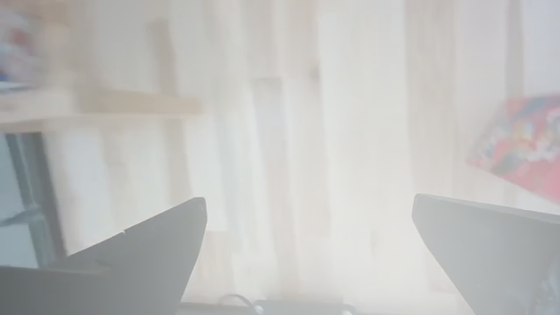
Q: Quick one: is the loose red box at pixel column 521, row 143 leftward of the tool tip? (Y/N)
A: N
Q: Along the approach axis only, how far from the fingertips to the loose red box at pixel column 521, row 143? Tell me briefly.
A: Approximately 11.5 centimeters.
